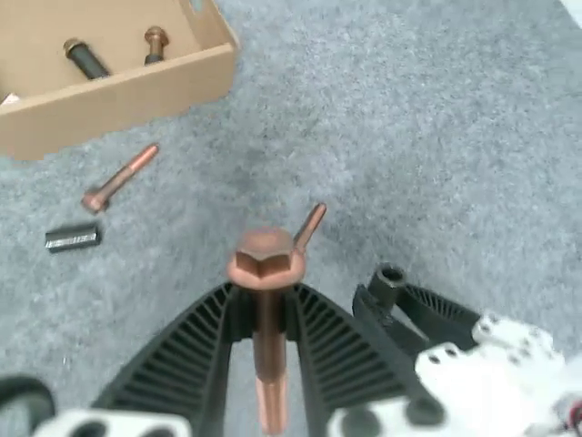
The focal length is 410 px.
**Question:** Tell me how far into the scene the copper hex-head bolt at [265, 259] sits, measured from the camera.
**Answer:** I'd say 11.4 cm.

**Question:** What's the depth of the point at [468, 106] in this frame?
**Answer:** The depth is 38.0 cm.

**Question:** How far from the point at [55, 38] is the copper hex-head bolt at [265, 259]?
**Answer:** I get 25.9 cm.

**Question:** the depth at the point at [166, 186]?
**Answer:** About 29.5 cm.

